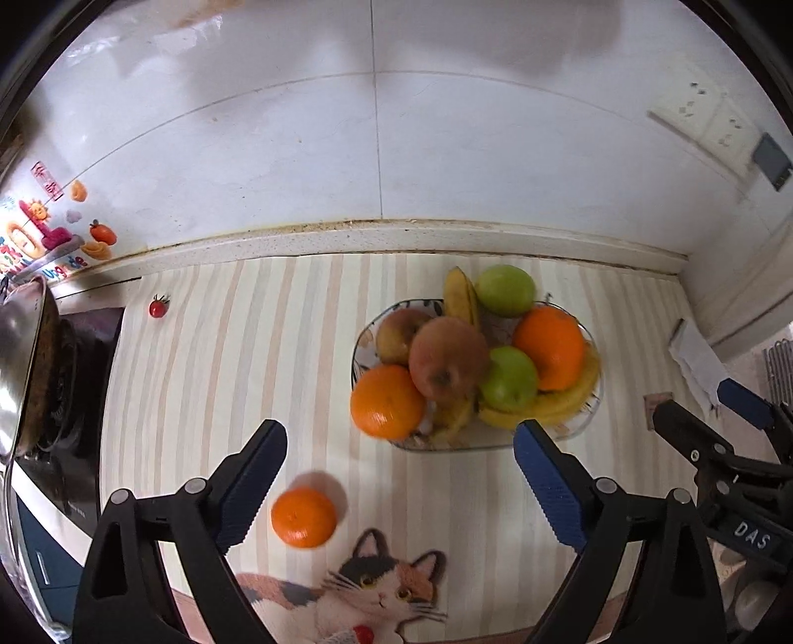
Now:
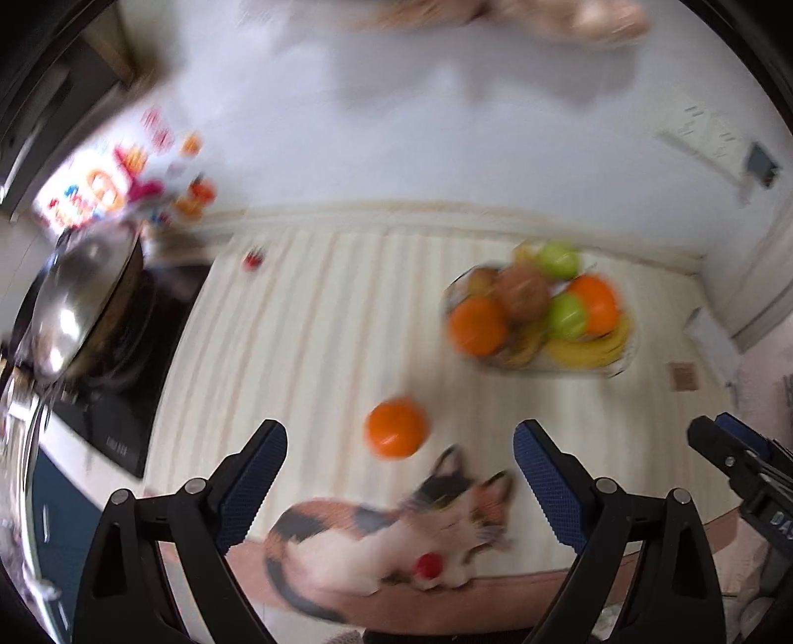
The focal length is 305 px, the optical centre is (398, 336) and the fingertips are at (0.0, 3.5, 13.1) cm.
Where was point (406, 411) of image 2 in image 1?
[313, 499]
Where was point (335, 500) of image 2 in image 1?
[261, 576]
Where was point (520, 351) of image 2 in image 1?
[449, 426]
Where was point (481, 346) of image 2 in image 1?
[394, 428]
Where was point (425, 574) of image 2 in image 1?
[360, 641]
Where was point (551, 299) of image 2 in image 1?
[493, 353]
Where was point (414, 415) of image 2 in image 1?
[323, 502]
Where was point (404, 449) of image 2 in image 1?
[314, 539]
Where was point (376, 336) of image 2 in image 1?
[282, 403]
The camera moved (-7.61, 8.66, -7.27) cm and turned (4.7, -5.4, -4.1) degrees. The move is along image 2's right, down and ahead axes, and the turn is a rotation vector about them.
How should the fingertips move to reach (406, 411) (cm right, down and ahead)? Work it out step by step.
Same point in image 1: (313, 499)
Lens distortion: too large to triangulate
Depth by eye ~ 29.3 cm
Right of the camera = (x - centre x) * depth / focal length = (406 - 398) * 29.3 / 305 = 0.8 cm
Down from the camera = (y - centre y) * depth / focal length = (411 - 336) * 29.3 / 305 = 7.2 cm
Offset = (right, down, depth) - fingertips = (0.8, 7.2, 29.3) - (0.0, 3.5, 13.1) = (0.8, 3.7, 16.2) cm
Between the fingers? no
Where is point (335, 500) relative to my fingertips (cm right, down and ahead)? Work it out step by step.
Same point in image 1: (261, 576)
Lens distortion: too large to triangulate
Depth by eye ~ 29.2 cm
Right of the camera ~ -6.8 cm
Down from the camera ~ 17.8 cm
Offset = (right, down, depth) - fingertips = (-6.8, 17.8, 29.2) - (0.0, 3.5, 13.1) = (-6.8, 14.3, 16.1) cm
Between the fingers? no
